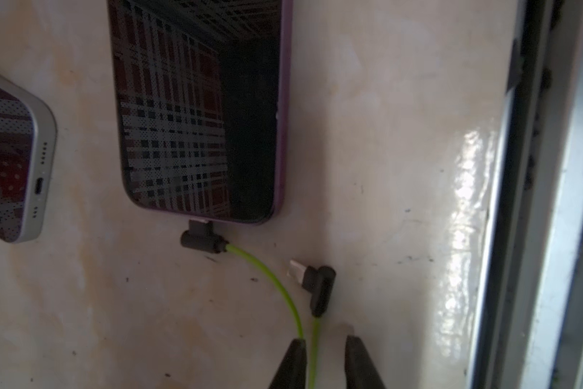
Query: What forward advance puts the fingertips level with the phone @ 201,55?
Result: 4.3 cm
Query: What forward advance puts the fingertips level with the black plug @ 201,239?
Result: 2.5 cm
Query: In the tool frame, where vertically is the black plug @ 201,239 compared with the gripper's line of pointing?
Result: 3.2 cm up
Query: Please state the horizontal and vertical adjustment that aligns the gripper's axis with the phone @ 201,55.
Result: 4.6 cm left, 9.6 cm up
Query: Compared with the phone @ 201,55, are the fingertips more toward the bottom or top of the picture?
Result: bottom
